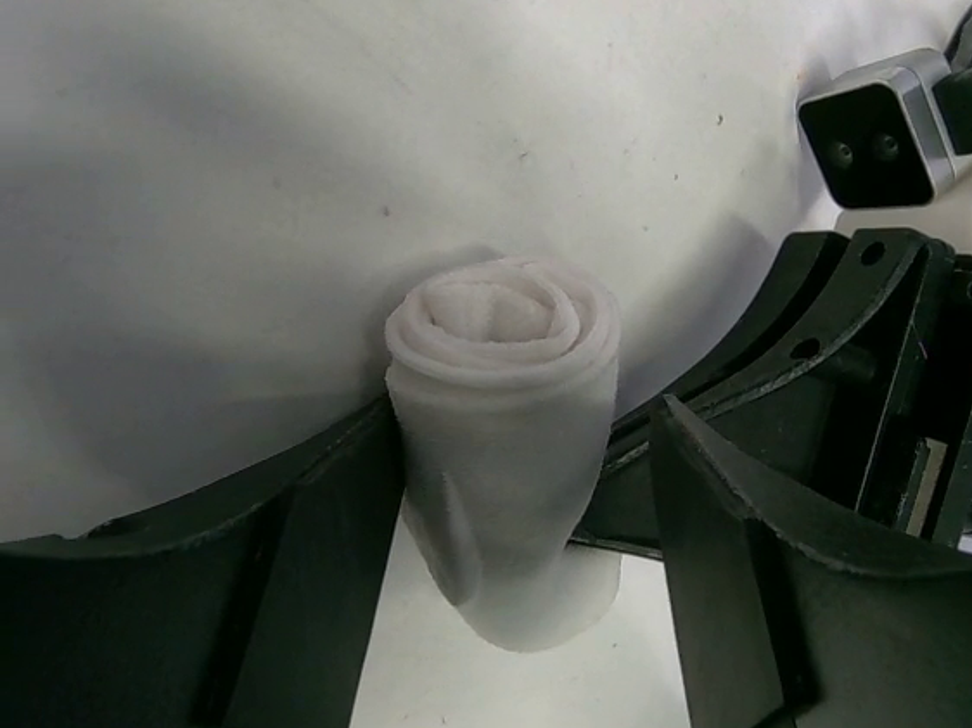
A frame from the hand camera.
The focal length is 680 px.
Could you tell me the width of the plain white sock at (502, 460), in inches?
1.7in
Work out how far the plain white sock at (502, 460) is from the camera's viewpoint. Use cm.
13.2cm
